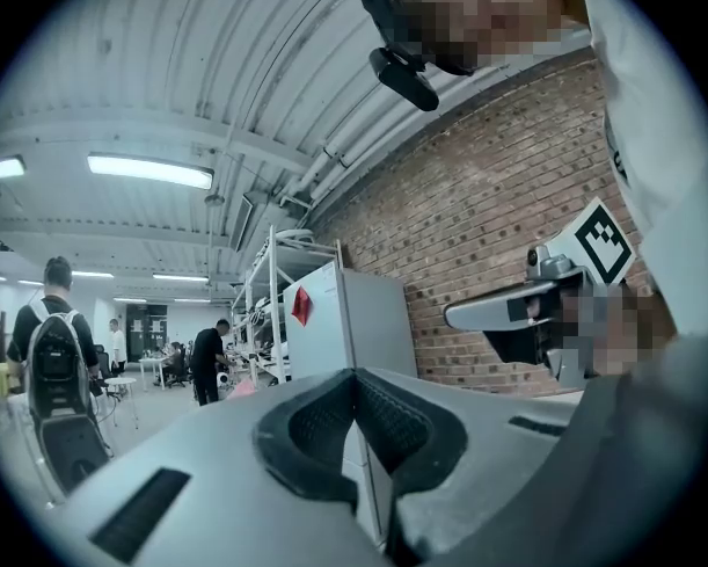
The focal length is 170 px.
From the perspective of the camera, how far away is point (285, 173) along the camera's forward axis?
1667mm

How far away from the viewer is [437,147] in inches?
37.41

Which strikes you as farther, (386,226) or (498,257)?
(386,226)

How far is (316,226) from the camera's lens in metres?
1.984

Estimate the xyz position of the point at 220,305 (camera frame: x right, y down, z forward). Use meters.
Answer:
(-3.881, 0.646, 4.328)

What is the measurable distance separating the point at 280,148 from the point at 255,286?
155.6 centimetres

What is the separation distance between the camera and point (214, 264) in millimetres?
3199

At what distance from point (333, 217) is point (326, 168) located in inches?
19.25

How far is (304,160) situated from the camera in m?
1.441

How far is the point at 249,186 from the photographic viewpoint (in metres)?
1.696

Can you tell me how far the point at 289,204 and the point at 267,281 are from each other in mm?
910

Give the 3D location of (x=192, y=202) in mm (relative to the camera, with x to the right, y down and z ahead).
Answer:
(-2003, -1022, 1586)

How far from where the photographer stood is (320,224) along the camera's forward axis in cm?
192.9

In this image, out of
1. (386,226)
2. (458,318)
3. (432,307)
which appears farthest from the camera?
(386,226)

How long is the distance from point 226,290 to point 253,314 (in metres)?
3.643

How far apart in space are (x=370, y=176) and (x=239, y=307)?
3.360m

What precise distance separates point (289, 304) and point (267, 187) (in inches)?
65.33

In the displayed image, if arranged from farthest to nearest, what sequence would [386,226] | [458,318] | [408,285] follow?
1. [386,226]
2. [408,285]
3. [458,318]

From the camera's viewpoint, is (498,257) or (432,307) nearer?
(498,257)

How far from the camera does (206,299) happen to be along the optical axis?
11.958ft

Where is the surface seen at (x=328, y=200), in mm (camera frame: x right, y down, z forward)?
(-276, -920, 1803)

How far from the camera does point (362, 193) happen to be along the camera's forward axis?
146.0cm

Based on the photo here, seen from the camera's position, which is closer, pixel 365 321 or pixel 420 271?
pixel 365 321
